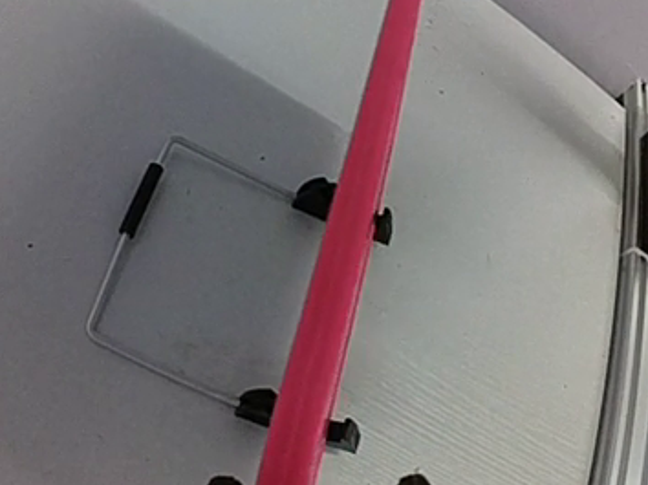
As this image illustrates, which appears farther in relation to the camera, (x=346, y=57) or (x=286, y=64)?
(x=346, y=57)

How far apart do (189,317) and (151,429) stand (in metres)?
0.073

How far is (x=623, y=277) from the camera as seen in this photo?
1.886ft

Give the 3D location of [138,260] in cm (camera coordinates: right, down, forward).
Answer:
(-11.4, 1.2, 37.2)

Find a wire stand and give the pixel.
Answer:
(149, 284)

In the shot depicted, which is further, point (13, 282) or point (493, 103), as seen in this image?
point (493, 103)

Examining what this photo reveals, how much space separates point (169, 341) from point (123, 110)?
0.169m

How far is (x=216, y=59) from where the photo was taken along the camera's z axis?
47.4cm

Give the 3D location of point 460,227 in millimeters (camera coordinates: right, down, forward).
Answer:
(112, -11, 504)

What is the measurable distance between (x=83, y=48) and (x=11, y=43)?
0.055 m

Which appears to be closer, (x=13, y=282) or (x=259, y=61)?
(x=13, y=282)

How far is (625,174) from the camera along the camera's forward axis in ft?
2.182

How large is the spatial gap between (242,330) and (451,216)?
8.35 inches

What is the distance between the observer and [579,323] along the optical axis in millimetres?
517

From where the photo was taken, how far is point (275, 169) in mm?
450

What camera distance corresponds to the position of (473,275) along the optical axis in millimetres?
486

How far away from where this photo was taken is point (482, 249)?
1.652ft

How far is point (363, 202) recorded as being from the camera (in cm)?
10.4
